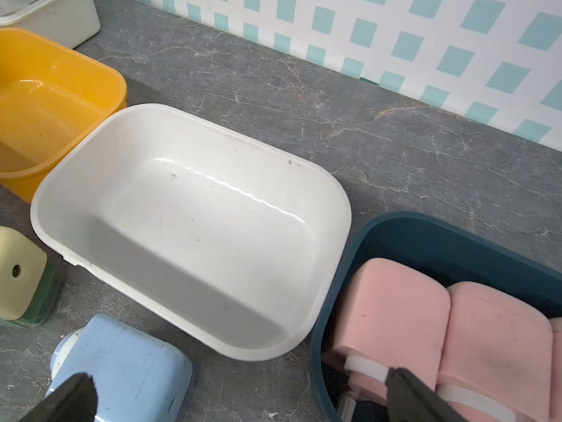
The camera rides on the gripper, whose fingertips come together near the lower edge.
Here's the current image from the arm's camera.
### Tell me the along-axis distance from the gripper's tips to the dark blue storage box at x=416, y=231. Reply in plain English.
In the gripper's forward direction, the gap from the tips to the dark blue storage box at x=416, y=231 measures 15.0 cm.

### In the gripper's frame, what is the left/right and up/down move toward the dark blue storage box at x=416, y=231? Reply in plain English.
To center the dark blue storage box at x=416, y=231 on the tool axis, the gripper moves 14.3 cm to the right and 2.1 cm down.

